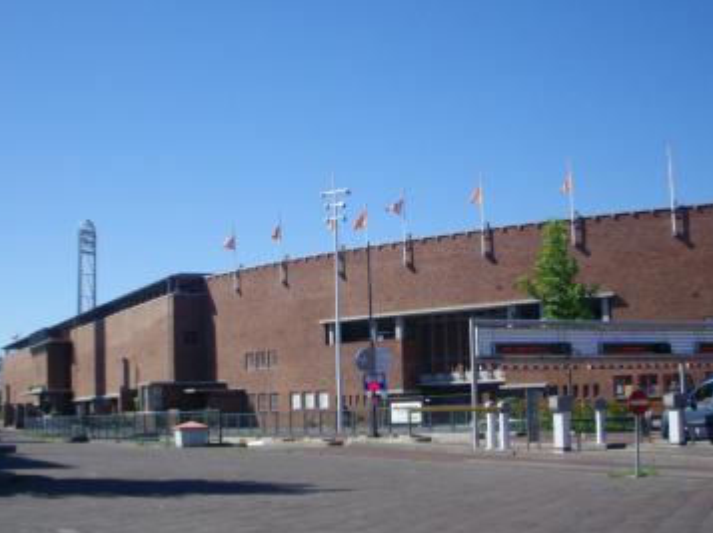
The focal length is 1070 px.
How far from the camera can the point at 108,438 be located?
204 feet

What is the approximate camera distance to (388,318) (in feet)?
251

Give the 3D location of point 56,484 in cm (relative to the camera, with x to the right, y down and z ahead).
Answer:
(-593, 432, 2138)

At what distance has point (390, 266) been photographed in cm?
7610

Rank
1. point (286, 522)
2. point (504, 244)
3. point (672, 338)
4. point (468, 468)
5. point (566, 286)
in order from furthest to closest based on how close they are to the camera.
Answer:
1. point (504, 244)
2. point (566, 286)
3. point (672, 338)
4. point (468, 468)
5. point (286, 522)

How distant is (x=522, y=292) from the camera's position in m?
68.0

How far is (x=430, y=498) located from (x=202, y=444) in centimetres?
3204

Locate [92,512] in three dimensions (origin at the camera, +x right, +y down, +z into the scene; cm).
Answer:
(-379, 354, 1553)

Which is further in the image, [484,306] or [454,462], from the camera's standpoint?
[484,306]

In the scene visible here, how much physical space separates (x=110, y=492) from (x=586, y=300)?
4125 cm

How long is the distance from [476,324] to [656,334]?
31.1 feet

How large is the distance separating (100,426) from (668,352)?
1455 inches

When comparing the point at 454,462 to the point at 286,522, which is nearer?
the point at 286,522

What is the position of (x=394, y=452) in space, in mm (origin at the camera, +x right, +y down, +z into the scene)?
(1251, 6103, 35093)

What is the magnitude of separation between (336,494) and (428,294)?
5586 centimetres

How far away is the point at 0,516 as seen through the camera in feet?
49.1

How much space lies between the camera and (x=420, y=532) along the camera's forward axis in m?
12.8

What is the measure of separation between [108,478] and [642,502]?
12.3m

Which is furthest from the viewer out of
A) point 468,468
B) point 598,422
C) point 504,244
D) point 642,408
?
point 504,244

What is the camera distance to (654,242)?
208ft

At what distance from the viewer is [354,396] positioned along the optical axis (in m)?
75.5

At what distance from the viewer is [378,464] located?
27784mm
